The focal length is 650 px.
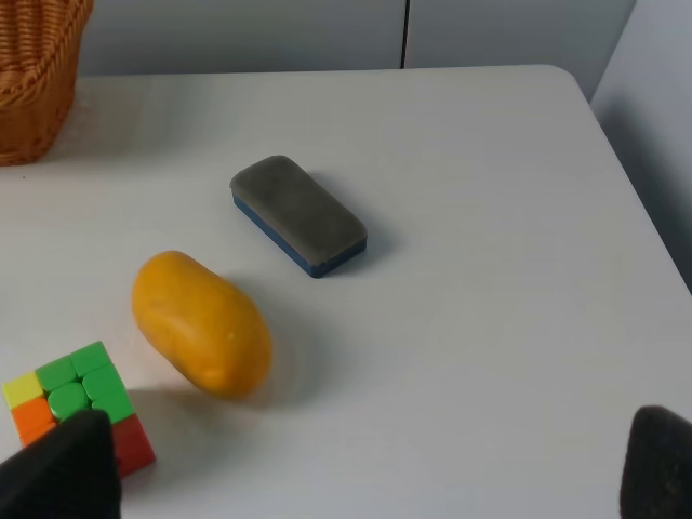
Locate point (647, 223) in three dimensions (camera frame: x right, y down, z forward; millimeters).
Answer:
(239, -32, 518)

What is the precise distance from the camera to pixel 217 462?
0.388 m

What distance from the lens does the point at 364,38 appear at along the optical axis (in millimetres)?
731

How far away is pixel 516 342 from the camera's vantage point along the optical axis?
445 mm

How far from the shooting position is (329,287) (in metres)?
0.472

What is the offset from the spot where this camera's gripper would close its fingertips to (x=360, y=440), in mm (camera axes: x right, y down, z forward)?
(6, 77, 278)

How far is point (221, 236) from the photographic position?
503 mm

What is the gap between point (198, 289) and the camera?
395mm

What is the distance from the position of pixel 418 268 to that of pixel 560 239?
0.115 m

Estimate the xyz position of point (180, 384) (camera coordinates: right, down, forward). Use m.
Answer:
(-0.105, 0.078, 0.421)

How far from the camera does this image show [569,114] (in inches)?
23.86

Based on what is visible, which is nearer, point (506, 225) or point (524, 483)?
point (524, 483)

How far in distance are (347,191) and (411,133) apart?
0.095 m

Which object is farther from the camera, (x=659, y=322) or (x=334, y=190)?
(x=334, y=190)

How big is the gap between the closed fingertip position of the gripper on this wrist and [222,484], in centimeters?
28.7

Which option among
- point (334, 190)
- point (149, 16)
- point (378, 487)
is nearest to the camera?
point (378, 487)

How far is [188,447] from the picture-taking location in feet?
1.291

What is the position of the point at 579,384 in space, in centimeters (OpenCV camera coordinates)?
(15.2, 7.8, 42.4)

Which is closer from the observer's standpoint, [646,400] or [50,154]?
[646,400]

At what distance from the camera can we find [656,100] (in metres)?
0.665

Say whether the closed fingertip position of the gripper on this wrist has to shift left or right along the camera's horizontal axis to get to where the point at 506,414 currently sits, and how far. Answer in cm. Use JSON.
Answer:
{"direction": "right", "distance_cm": 9.7}

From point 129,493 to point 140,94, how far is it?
384 mm

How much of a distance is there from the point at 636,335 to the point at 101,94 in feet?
1.652

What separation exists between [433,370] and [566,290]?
0.122m

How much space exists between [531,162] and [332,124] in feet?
0.586

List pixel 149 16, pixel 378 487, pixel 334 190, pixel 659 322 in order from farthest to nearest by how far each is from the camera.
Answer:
1. pixel 149 16
2. pixel 334 190
3. pixel 659 322
4. pixel 378 487

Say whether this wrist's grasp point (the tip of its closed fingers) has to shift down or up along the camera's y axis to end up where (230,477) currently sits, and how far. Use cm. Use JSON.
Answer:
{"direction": "down", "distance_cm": 9.4}
